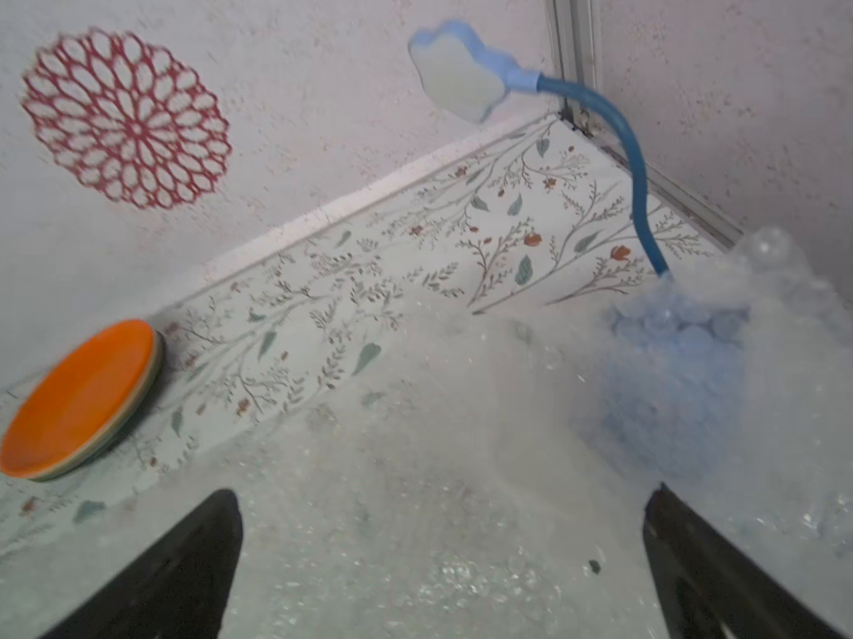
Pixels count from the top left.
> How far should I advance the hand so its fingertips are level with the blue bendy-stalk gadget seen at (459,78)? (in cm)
15.0 cm along the approach axis.
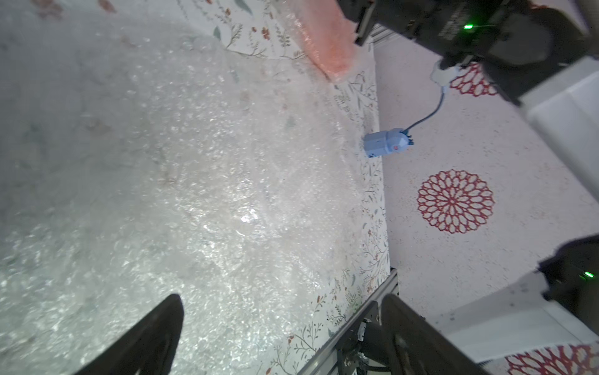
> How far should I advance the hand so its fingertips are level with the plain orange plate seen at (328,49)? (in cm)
38.2 cm along the approach axis.
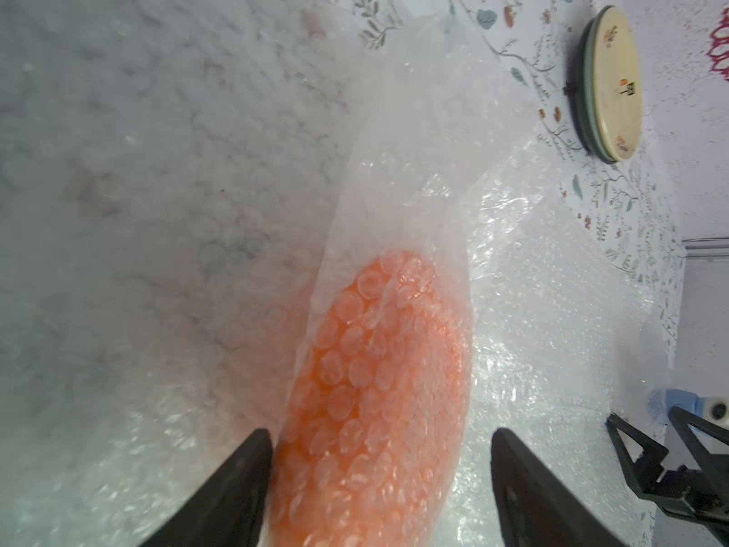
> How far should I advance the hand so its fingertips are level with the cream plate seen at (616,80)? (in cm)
31.1 cm along the approach axis.
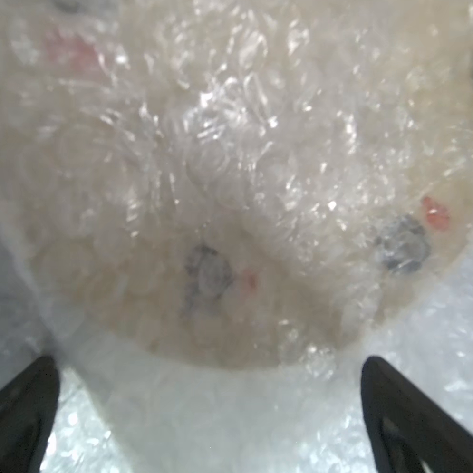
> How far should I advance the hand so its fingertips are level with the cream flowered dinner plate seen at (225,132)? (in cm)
2.7 cm along the approach axis.
